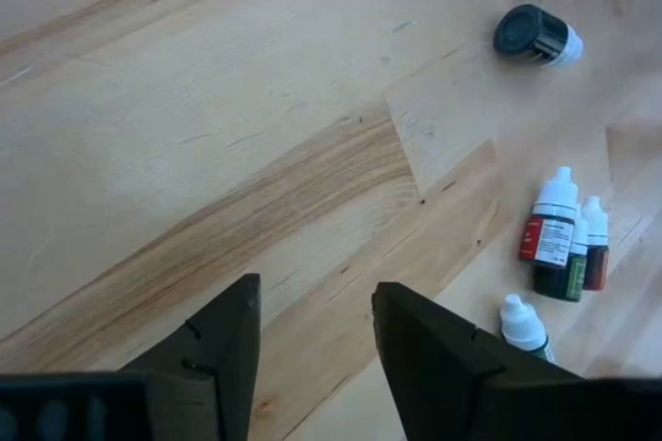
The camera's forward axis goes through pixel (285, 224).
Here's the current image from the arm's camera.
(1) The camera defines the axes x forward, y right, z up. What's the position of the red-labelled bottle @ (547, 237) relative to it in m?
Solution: (0.180, 0.120, -0.006)
